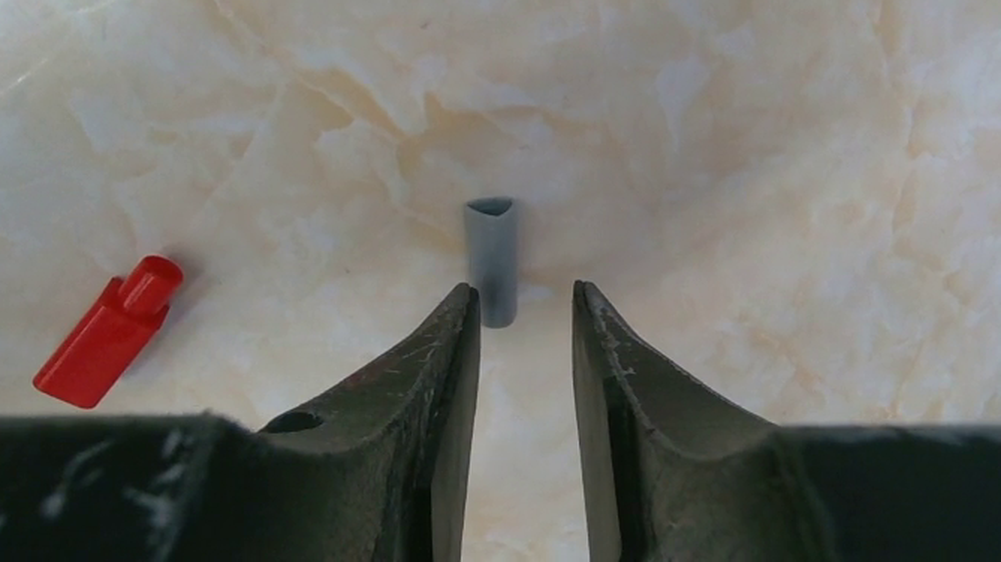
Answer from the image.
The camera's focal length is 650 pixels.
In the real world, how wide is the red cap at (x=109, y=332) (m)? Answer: 0.013
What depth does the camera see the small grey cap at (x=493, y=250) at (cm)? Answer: 15.9
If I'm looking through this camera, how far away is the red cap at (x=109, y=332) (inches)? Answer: 5.2
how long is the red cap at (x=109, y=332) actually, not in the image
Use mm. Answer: 37
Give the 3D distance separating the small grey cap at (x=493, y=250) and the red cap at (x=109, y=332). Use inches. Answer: 3.3
